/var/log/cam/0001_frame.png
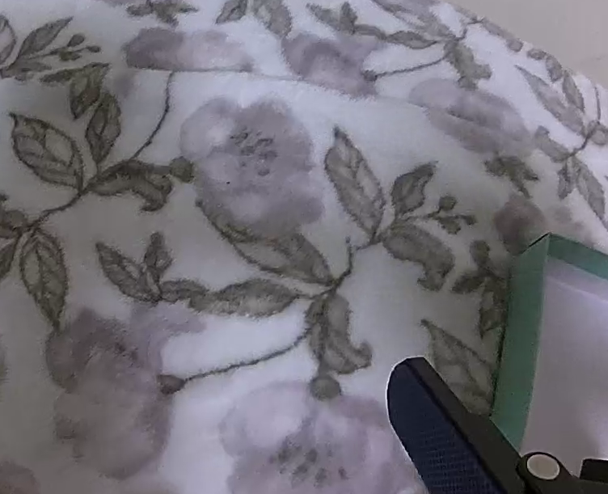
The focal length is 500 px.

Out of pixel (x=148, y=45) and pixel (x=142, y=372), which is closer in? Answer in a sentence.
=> Depth-wise, of pixel (x=148, y=45) and pixel (x=142, y=372), the nearer is pixel (x=142, y=372).
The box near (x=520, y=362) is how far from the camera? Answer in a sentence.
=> Seen from the camera, the box near (x=520, y=362) lies at a depth of 18.3 centimetres.
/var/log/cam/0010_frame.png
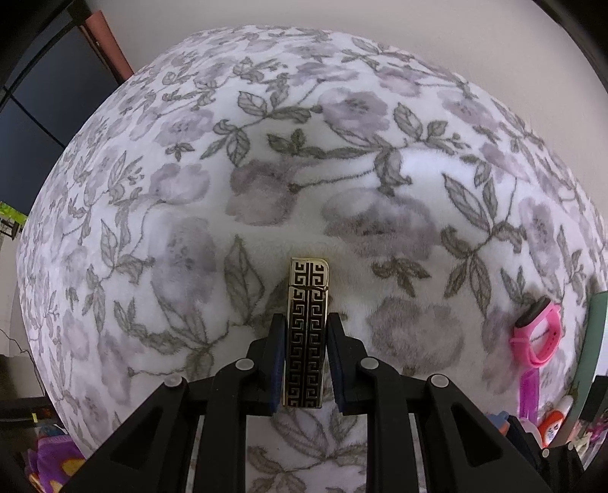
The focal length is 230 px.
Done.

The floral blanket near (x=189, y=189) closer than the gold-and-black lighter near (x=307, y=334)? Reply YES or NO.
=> NO.
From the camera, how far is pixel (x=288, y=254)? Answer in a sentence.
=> Looking through the camera, pixel (x=288, y=254) is about 13.7 centimetres away.
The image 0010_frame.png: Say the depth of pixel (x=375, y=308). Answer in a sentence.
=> Judging by eye, pixel (x=375, y=308) is 12.7 centimetres from the camera.
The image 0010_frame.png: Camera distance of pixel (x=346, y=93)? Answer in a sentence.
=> Judging by eye, pixel (x=346, y=93) is 17.5 centimetres from the camera.
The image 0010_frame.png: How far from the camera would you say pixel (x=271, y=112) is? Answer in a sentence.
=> In camera coordinates, pixel (x=271, y=112) has a depth of 17.5 centimetres.
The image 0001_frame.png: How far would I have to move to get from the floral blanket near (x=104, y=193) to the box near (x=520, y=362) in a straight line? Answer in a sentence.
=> Measured in 3D, the distance from the floral blanket near (x=104, y=193) to the box near (x=520, y=362) is 18.5 centimetres.
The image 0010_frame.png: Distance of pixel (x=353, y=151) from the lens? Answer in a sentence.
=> The photo places pixel (x=353, y=151) at a depth of 15.5 centimetres.
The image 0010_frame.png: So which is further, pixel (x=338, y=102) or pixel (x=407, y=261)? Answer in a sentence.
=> Of pixel (x=338, y=102) and pixel (x=407, y=261), the one sitting further away is pixel (x=338, y=102).
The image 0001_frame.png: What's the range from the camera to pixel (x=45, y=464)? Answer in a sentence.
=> From the lens, pixel (x=45, y=464) is about 14.8 centimetres away.
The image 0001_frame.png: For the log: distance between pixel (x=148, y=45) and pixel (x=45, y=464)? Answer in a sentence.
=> A straight line from pixel (x=148, y=45) to pixel (x=45, y=464) would be 20.4 centimetres long.
